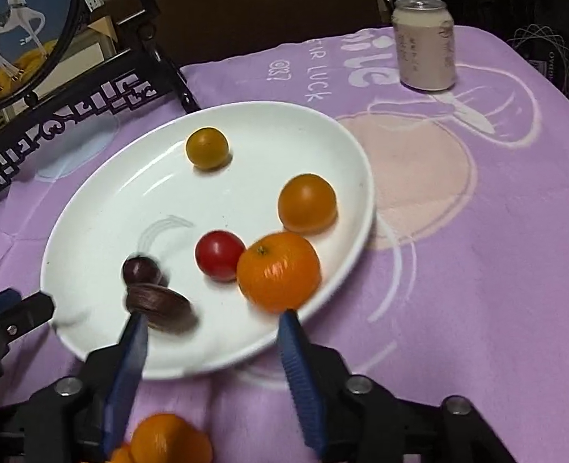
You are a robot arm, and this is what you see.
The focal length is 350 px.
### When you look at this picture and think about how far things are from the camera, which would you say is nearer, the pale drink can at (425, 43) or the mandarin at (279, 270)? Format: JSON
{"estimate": "mandarin"}

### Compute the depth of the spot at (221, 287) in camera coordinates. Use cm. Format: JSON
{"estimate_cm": 21.7}

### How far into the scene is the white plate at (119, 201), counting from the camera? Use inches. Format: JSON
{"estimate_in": 11.6}

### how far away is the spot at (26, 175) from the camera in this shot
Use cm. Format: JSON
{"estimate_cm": 41.3}

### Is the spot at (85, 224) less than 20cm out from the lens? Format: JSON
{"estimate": false}

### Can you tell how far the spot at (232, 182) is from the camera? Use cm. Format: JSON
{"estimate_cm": 28.3}

